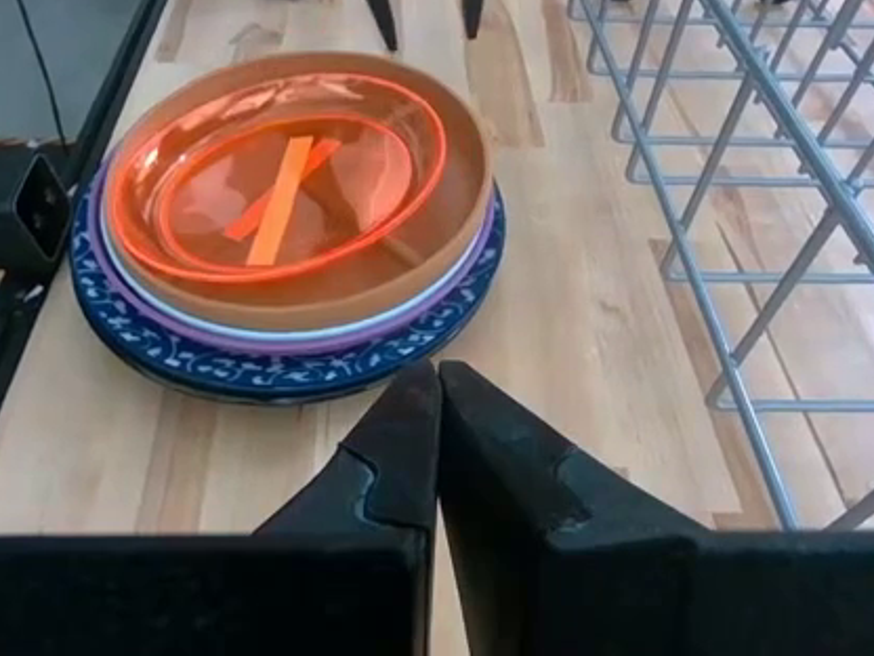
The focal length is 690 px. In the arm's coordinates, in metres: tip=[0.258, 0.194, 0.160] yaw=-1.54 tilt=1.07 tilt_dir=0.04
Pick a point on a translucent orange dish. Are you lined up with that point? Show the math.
Translucent orange dish: pixel (280, 183)
Spot straight below the gripper: (427, 650)
Gap right in the image ~ -0.068 m
Gap up in the image ~ 0.194 m
Image right, in the arm's axes = (cos(yaw), sin(yaw)) = (cos(-1.54), sin(-1.54)) = (0.031, -1.000)
Image up, in the arm's axes = (-sin(yaw), cos(yaw)) = (1.000, 0.031)
Move = gap right * image right + gap up * image up = -0.068 * (0.031, -1.000) + 0.194 * (1.000, 0.031) = (0.192, 0.074) m
Goal = tip + move = (0.258, 0.194) + (0.192, 0.074) = (0.450, 0.268) m
Length of the move = sqrt(0.192**2 + 0.074**2) = 0.206 m
Lined up (within 0.02 m)? 0.206 >= 0.02, so no
